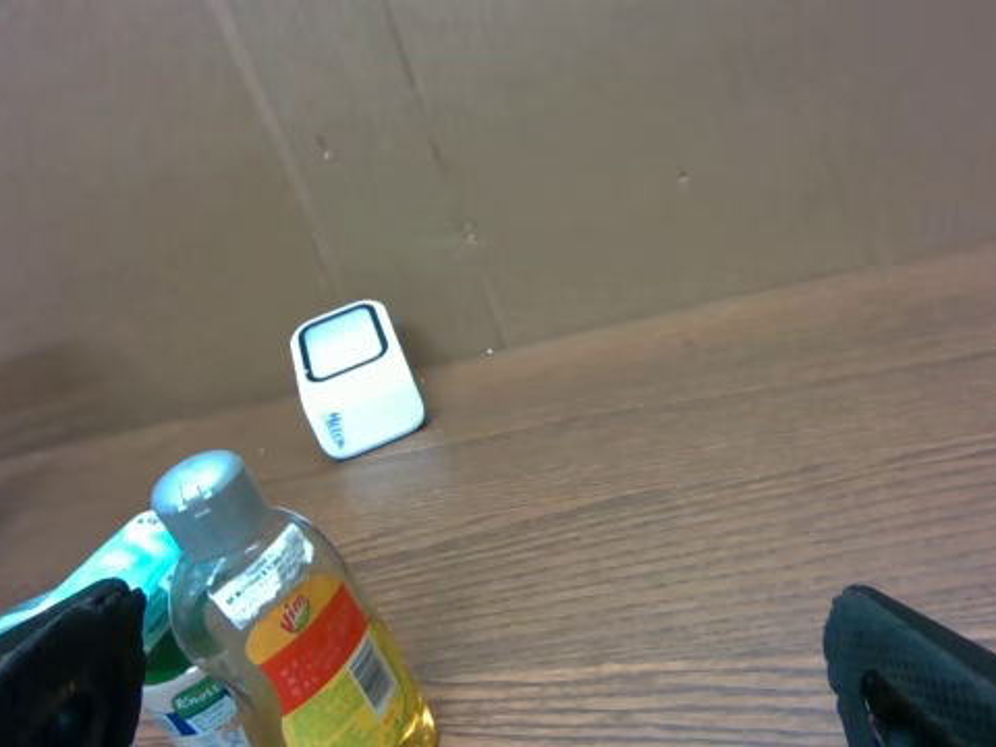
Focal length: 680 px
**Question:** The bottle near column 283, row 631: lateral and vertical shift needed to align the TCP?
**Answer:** Left: 7.6cm; down: 10.4cm

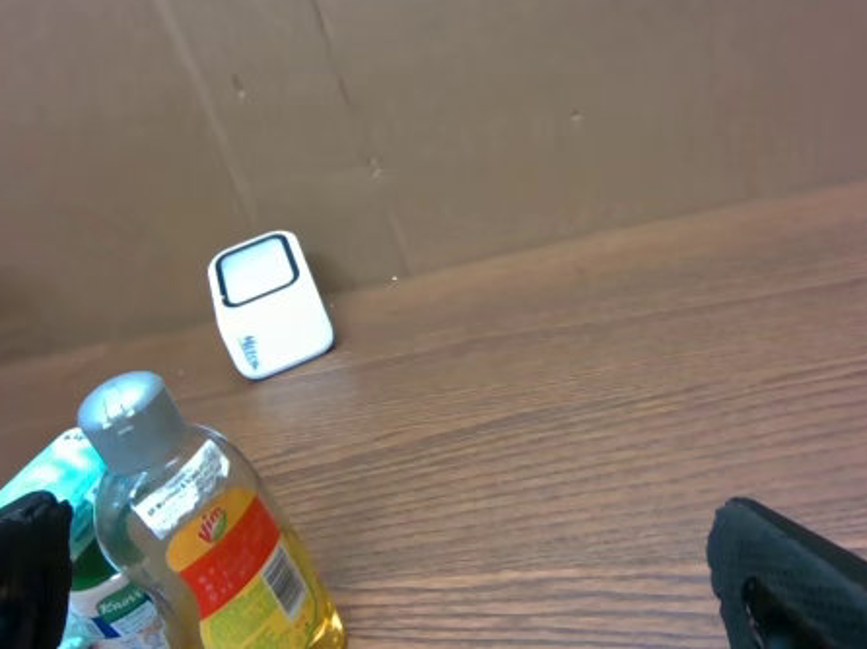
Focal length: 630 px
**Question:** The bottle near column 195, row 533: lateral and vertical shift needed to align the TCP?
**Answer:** Left: 7.8cm; down: 10.1cm

